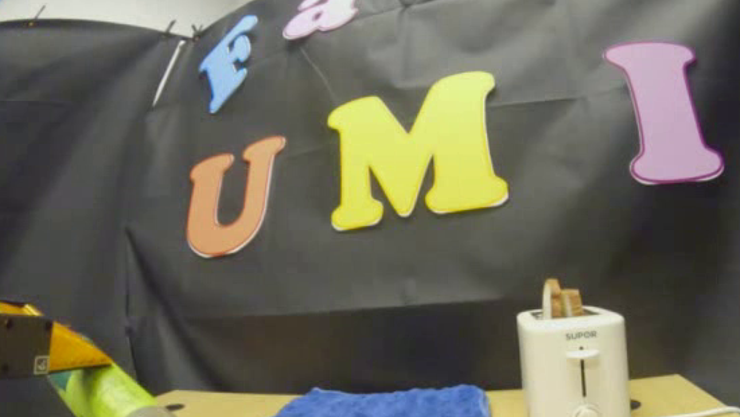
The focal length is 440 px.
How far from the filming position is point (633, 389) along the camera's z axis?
1.609ft

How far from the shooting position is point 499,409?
1.755 ft

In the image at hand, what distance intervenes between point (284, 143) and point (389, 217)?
1.199 feet

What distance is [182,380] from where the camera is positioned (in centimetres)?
96.5

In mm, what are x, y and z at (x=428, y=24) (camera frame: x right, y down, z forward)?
(93, -487, 910)

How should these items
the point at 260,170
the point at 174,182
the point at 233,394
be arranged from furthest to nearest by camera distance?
the point at 174,182 → the point at 260,170 → the point at 233,394

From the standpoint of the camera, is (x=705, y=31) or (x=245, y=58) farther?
(x=245, y=58)

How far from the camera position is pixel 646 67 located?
1.904ft

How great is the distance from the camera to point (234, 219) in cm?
99.7

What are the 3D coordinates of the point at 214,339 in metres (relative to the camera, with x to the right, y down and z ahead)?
(-0.380, 0.310, 0.920)

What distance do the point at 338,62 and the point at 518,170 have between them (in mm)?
557

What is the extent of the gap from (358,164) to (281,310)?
1.186ft

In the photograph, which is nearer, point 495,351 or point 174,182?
point 495,351

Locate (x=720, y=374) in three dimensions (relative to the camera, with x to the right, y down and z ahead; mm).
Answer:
(528, 266, 442)

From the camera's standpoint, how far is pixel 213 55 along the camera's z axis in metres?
1.303

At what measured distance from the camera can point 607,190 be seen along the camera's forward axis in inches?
23.32

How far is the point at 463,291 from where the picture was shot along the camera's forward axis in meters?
0.689

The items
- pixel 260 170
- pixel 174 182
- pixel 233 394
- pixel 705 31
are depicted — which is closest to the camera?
pixel 705 31

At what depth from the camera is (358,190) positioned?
856 mm

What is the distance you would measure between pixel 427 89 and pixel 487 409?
2.219ft

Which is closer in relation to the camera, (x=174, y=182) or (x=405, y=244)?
(x=405, y=244)

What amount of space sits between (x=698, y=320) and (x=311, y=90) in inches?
38.23

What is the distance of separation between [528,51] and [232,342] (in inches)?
35.73
